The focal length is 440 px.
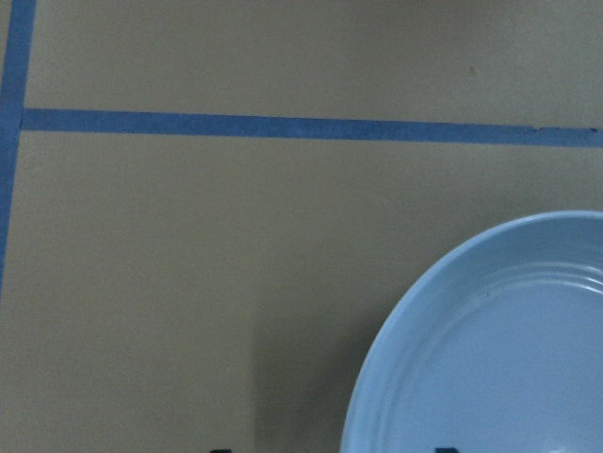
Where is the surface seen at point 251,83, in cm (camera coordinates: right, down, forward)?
(-2.2, -6.4, 19.4)

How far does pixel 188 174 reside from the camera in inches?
7.18

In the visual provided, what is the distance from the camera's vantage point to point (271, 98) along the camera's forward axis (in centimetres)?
19.3

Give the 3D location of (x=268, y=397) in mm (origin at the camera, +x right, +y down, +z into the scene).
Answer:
(-13, 65, 169)

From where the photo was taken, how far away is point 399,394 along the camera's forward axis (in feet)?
0.552

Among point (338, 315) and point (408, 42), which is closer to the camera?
point (338, 315)

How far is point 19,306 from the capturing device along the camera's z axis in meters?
0.165

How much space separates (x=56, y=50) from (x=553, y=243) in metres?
0.223

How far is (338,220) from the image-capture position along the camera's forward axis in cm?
18.6

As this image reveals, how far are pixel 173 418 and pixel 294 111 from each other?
0.438 ft

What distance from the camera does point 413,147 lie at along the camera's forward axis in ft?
0.644

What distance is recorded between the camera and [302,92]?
7.70 inches

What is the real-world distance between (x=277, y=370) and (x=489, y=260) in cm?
9.4

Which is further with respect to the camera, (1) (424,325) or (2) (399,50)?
(2) (399,50)

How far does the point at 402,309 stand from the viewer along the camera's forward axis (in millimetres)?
162

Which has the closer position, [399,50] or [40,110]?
[40,110]

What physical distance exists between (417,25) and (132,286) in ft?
0.572

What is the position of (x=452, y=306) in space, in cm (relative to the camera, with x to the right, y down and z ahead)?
(6.0, 3.1, 17.5)

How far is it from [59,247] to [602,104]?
25.3cm

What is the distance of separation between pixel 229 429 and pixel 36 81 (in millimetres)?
162

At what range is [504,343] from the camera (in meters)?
0.179
